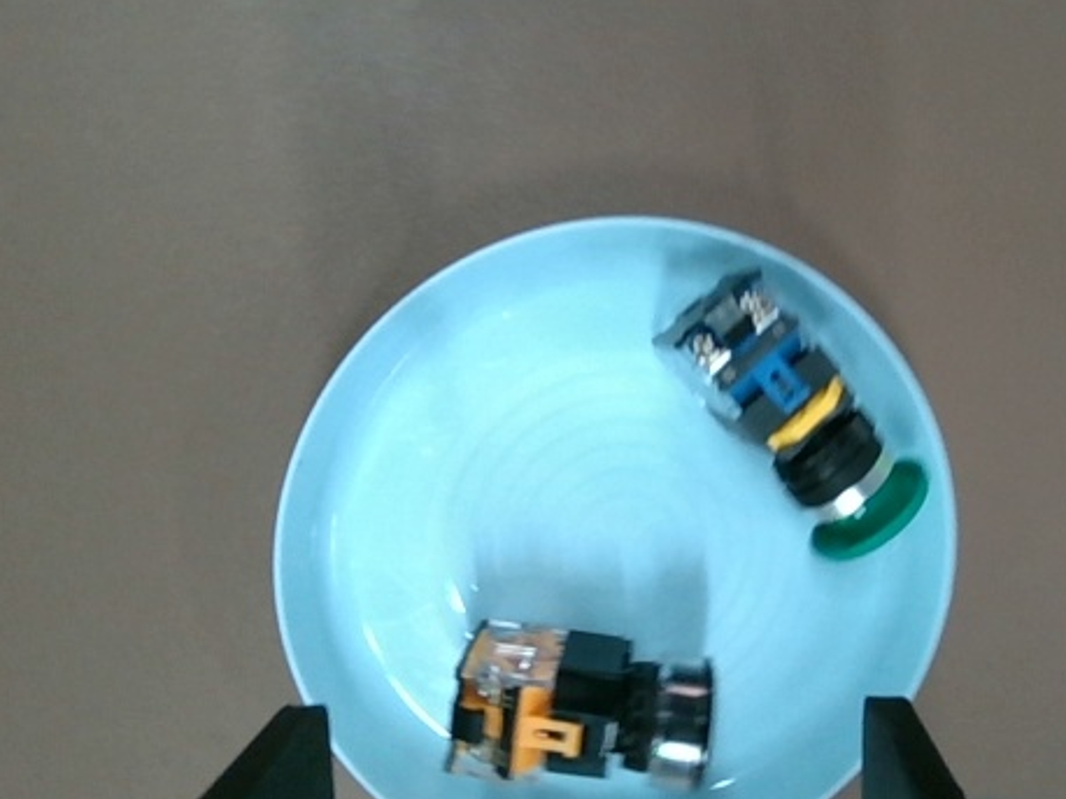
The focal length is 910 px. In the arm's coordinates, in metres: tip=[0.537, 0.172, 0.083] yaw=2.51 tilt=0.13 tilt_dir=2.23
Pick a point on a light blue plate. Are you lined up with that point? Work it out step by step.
Light blue plate: pixel (503, 462)
Spot straight below the gripper: (579, 556)
Error right in the image ≈ -0.020 m
Error up in the image ≈ 0.030 m
Image right, in the arm's axes = (cos(yaw), sin(yaw)) = (cos(2.51), sin(2.51)) = (-0.807, 0.590)
Image up, in the arm's axes = (-sin(yaw), cos(yaw)) = (-0.590, -0.807)
Move = error right × image right + error up × image up = -0.020 × (-0.807, 0.590) + 0.030 × (-0.590, -0.807) = (-0.002, -0.036) m
Goal = tip + move = (0.537, 0.172) + (-0.002, -0.036) = (0.535, 0.136) m
Distance to move = √((-0.002)² + (-0.036)²) = 0.036 m
Lined up (within 0.02 m)? 0.036 ≥ 0.02, so no
